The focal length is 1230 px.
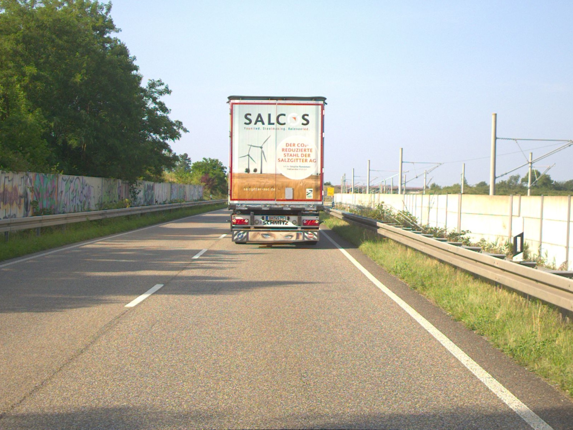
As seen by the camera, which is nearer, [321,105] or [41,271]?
[41,271]

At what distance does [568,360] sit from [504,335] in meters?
2.49

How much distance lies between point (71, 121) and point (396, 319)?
4523cm

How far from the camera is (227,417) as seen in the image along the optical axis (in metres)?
8.45

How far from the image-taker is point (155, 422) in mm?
8255

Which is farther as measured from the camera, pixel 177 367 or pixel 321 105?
pixel 321 105

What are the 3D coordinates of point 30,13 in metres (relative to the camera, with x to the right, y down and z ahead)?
(-12.09, -9.47, 57.99)

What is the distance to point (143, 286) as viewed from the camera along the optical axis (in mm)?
19521

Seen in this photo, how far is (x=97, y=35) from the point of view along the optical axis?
60.0m

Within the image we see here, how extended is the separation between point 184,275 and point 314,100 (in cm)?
1066

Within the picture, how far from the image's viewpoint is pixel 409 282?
21001 millimetres

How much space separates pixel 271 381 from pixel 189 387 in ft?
2.39

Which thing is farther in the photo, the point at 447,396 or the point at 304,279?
the point at 304,279

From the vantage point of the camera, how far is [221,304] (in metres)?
16.6

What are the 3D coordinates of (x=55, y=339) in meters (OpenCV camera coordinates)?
(-2.35, 1.26, 12.48)

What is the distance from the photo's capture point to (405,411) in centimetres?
876

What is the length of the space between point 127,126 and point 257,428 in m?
55.6

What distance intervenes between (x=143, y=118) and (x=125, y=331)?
52.6 m

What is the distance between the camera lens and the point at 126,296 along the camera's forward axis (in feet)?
58.1

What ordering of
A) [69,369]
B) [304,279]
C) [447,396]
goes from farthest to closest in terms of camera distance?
[304,279] > [69,369] > [447,396]

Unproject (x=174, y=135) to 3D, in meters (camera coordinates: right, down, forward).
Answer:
(-6.66, -4.71, 72.89)

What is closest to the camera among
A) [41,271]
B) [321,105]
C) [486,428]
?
[486,428]

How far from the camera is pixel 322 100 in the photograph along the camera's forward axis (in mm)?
31975
